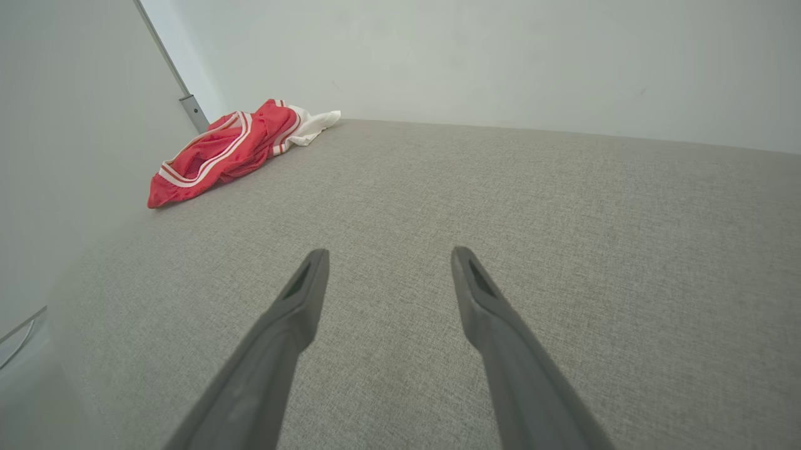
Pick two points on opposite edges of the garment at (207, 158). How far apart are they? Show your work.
Physical size ≈ 24.1 cm
Endpoints: (149, 187), (306, 110)
Size in the image = √((306 − 149)² + (187 − 110)²) = 175 px
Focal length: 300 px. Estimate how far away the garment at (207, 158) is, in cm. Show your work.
Distance from the camera = focal length × physical size / size in the image = 300 × 24.1 / 175 = 41.3 cm
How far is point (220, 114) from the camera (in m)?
1.012
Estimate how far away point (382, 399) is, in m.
0.163
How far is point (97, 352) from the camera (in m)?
0.250
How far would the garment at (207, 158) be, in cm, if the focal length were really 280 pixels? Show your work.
Distance from the camera = focal length × physical size / size in the image = 280 × 24.1 / 175 = 38.6 cm
